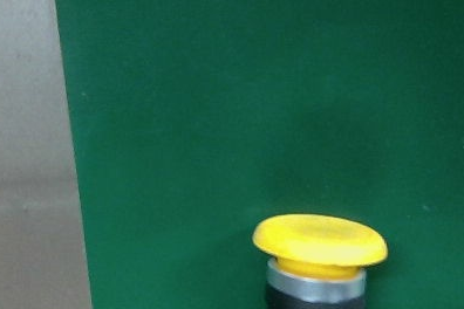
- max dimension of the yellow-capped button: 40 mm.
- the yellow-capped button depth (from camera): 153 mm.
